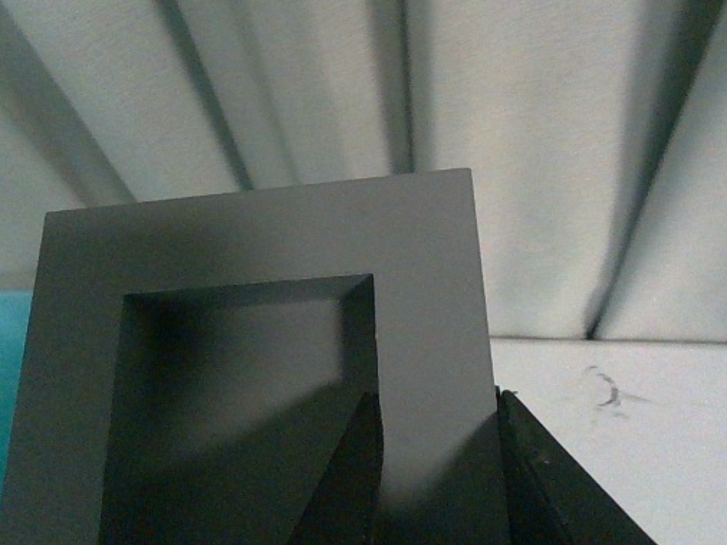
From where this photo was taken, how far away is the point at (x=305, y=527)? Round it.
7cm
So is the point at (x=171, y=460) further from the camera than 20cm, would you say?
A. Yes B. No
B. No
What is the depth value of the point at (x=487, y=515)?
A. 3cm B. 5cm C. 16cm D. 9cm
D. 9cm
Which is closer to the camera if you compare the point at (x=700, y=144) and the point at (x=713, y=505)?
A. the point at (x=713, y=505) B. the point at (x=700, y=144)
B. the point at (x=700, y=144)
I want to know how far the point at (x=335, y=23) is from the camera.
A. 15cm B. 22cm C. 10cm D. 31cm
B. 22cm
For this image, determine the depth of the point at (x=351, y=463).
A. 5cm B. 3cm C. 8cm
C. 8cm
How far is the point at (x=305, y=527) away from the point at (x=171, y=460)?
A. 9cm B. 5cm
B. 5cm
